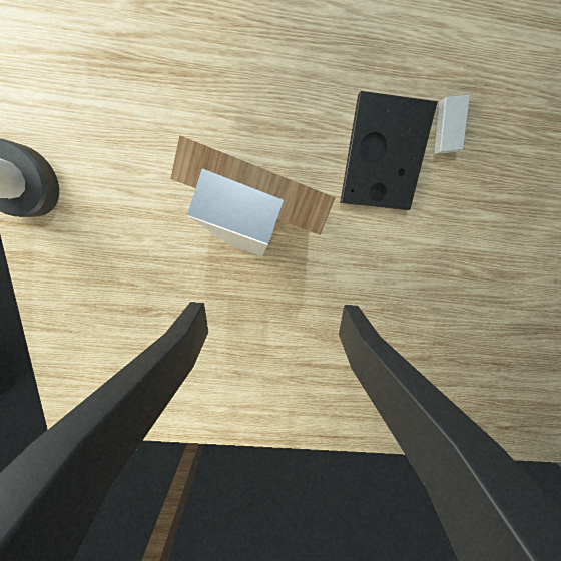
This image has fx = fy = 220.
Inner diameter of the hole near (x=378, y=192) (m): 0.02
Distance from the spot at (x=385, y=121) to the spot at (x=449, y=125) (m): 0.08
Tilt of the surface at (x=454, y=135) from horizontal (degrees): 0
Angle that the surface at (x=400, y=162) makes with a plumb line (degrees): 90
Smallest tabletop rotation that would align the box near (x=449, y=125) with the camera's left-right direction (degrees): 85
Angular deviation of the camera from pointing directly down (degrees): 16
